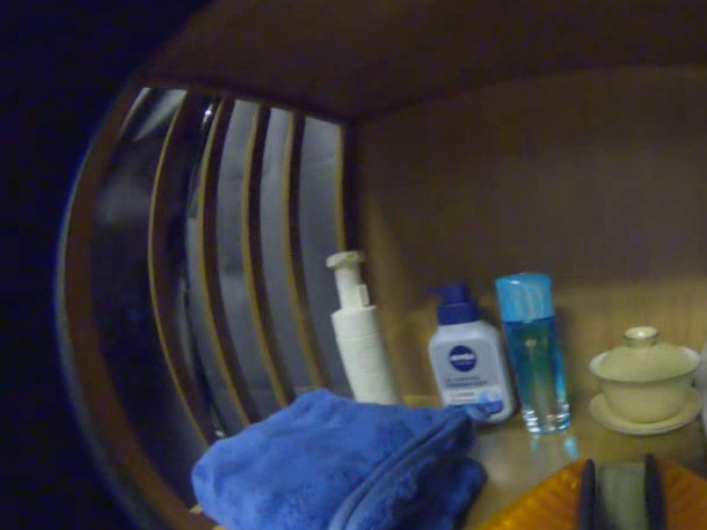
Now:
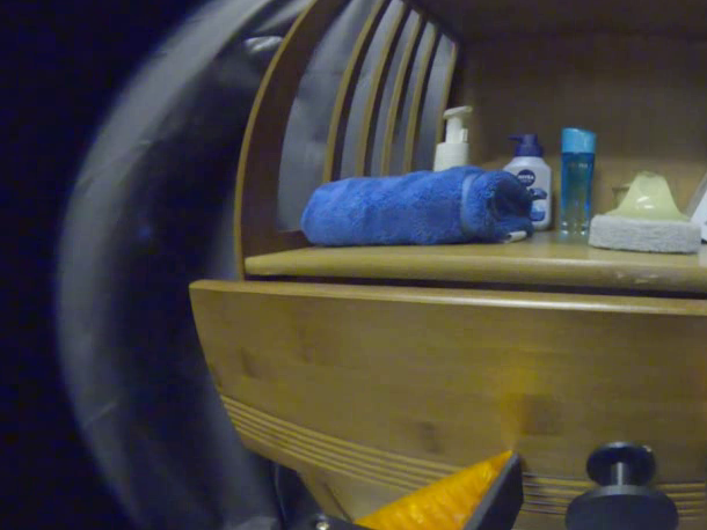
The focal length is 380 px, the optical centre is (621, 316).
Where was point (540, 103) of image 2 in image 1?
[467, 208]
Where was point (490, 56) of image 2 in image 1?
[391, 137]
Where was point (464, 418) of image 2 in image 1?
out of view
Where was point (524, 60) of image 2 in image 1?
[433, 139]
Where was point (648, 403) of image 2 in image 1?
out of view
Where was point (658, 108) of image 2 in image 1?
[645, 191]
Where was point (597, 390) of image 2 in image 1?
out of view
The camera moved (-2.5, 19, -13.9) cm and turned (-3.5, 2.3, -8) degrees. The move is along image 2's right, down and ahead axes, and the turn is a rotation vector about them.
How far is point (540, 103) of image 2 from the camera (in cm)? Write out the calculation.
Same point in image 1: (467, 208)
Lens distortion: too large to triangulate
Depth ≈ 45.0 cm
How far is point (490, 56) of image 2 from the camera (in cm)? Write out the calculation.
Same point in image 1: (391, 137)
Lens distortion: too large to triangulate
Depth ≈ 42.1 cm
